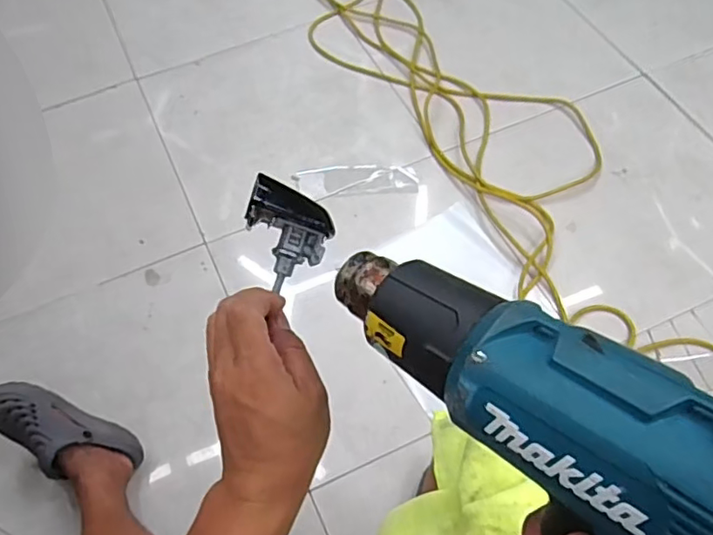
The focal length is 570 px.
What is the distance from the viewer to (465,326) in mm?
273

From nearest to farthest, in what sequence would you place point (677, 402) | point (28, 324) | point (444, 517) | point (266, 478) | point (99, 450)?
point (677, 402) < point (266, 478) < point (444, 517) < point (99, 450) < point (28, 324)

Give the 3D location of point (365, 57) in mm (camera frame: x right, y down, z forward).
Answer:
(23, -541, 1552)

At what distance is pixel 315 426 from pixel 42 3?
174.0cm

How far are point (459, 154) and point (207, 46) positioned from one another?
0.756 m

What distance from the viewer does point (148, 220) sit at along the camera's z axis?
4.222 feet

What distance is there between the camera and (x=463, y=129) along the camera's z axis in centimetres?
140.7

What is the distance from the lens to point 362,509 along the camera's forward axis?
95.9cm

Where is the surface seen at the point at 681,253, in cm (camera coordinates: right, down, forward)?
(66.9, -2.6, 120.5)

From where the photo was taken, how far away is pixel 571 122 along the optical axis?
1.425 metres

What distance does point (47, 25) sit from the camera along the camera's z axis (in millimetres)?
1560

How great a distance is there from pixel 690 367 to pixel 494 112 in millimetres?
729

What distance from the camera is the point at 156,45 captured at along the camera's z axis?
1.582 meters

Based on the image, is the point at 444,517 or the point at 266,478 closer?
the point at 266,478

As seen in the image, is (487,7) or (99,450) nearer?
(99,450)

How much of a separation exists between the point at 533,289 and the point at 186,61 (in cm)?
106.6

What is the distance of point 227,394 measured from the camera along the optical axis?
325mm

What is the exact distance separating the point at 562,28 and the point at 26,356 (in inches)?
61.92

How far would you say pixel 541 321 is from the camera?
0.841 feet

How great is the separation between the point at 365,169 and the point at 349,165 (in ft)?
0.145

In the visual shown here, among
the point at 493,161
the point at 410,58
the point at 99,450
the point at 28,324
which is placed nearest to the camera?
the point at 99,450

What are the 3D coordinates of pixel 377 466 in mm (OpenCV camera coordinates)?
(37, 350, 982)
